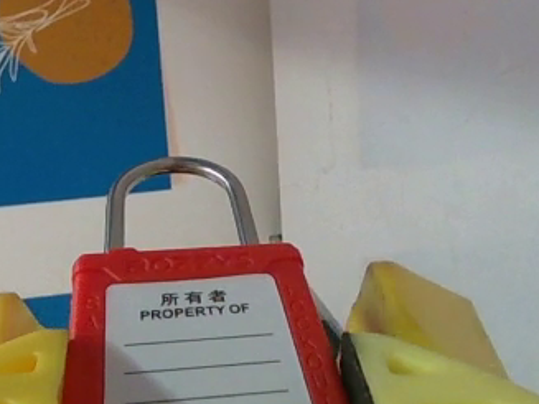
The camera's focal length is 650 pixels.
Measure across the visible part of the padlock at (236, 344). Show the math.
True size ≈ 3.5 cm
Edge pixels: (70, 344), (328, 344)
Size in the image = 328 - 70 = 258 px
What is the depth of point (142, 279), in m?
0.10
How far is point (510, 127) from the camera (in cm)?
30.6
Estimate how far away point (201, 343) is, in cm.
8.8
